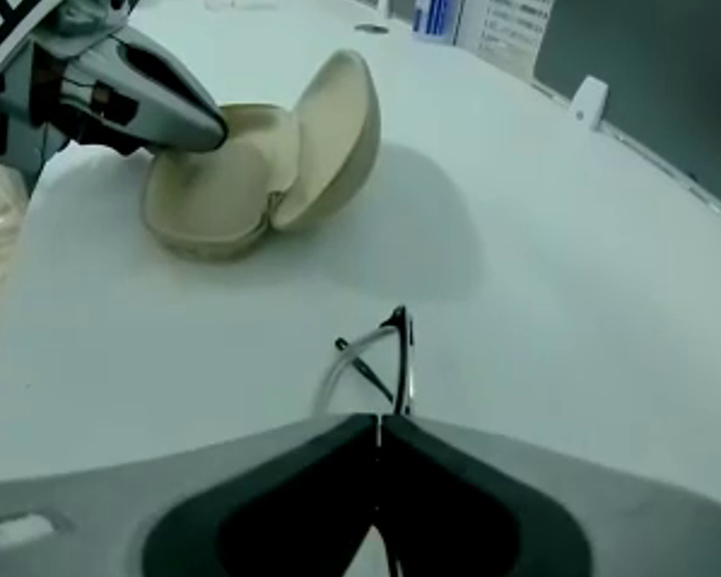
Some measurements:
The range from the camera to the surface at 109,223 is 223 millimetres.
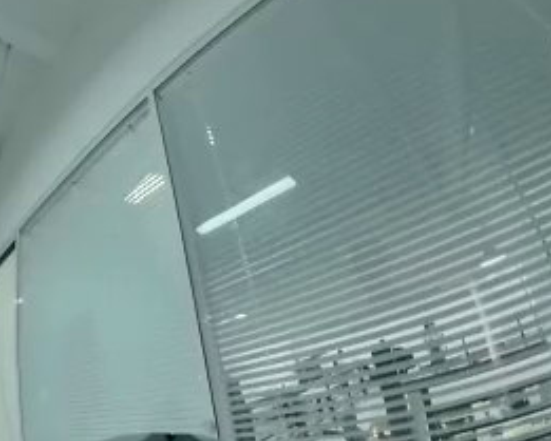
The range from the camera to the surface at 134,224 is 1025 millimetres.
